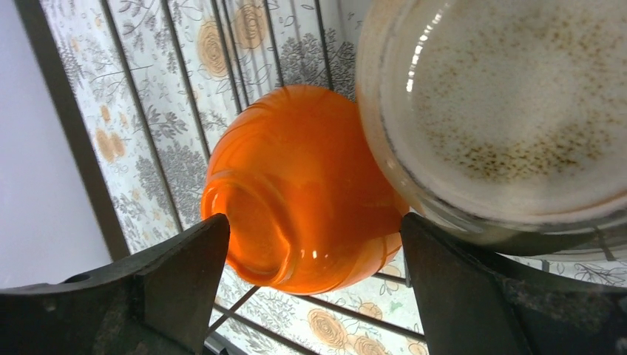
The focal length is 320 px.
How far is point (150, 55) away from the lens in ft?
0.926

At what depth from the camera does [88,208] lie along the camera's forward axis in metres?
0.565

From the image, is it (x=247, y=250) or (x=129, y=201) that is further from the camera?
(x=129, y=201)

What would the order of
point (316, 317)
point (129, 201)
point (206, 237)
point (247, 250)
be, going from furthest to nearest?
1. point (129, 201)
2. point (316, 317)
3. point (247, 250)
4. point (206, 237)

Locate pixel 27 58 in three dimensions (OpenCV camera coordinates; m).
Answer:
(-0.425, -0.180, 0.466)

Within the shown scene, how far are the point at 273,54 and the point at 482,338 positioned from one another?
185mm

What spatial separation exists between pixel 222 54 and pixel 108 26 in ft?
0.548

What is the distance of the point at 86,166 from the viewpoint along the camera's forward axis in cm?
15.8

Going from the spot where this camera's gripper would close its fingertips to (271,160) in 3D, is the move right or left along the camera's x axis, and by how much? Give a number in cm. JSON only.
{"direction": "left", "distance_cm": 1.8}

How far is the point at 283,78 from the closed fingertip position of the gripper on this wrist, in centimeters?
10.2

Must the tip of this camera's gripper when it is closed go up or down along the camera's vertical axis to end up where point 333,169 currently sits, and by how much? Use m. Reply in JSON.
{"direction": "up", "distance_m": 0.023}

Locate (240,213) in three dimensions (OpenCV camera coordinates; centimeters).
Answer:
(-3.4, 1.5, 14.6)

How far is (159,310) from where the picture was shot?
3.35 inches

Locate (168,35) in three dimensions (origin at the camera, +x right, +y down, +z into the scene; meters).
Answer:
(-0.120, -0.118, 0.258)

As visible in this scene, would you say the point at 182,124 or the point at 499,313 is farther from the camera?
the point at 182,124

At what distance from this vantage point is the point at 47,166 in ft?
1.669

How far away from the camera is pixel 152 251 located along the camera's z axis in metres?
0.098

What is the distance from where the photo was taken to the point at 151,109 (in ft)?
1.031

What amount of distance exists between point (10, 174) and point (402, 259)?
586mm

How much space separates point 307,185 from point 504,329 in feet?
0.270

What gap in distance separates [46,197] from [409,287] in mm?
591

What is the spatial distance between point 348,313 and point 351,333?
0.020 m

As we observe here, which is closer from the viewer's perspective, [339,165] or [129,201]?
[339,165]

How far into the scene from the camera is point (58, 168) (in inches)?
20.46

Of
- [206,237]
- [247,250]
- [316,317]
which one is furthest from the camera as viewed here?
[316,317]

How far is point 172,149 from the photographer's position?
316 mm

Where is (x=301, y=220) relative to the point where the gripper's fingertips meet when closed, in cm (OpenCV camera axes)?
(-0.5, -0.2, -1.9)
